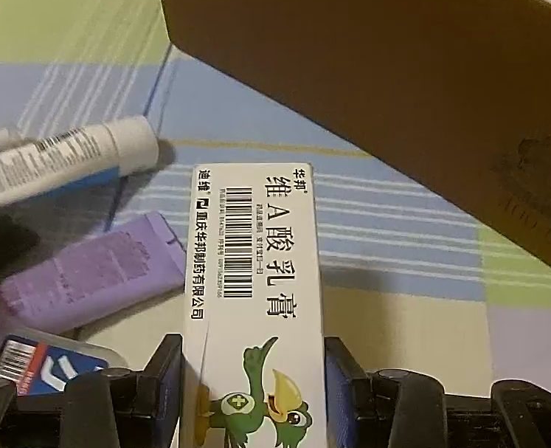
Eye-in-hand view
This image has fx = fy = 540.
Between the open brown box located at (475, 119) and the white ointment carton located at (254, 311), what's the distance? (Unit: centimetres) 12.7 centimeters
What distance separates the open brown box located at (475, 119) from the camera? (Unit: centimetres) 20.5 centimeters
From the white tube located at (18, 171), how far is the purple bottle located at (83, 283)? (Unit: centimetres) 6.5 centimeters
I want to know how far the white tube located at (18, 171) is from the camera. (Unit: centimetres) 23.2 centimeters
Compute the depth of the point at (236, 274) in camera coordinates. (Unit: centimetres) 13.7 centimeters
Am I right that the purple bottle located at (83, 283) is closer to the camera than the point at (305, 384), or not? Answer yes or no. no
